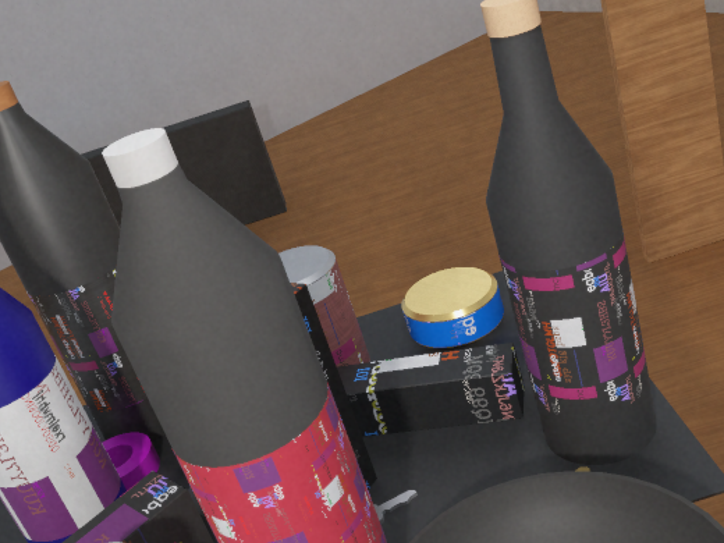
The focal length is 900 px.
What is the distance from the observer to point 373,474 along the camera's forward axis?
638 mm

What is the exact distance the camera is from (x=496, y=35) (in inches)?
19.23

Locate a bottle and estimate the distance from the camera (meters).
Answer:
(61,254), 0.688 meters

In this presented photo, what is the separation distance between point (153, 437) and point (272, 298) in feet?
1.28

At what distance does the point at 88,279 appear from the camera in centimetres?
70.2

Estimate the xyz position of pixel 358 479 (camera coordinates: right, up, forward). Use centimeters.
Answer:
(-0.2, -11.4, 49.3)

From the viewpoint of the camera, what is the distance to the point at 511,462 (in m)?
0.62

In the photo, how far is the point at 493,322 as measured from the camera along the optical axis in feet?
2.49

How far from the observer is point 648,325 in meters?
1.90

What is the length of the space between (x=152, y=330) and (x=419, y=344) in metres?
0.40

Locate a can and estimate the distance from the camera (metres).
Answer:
[453, 308], 0.748 metres

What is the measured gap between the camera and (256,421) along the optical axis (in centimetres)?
43.1

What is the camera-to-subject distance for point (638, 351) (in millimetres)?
568

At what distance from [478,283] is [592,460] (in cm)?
22.1

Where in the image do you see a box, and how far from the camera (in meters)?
(435, 390), 0.654 meters

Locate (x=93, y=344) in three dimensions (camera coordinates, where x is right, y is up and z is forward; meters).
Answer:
(-0.215, -0.059, 0.722)
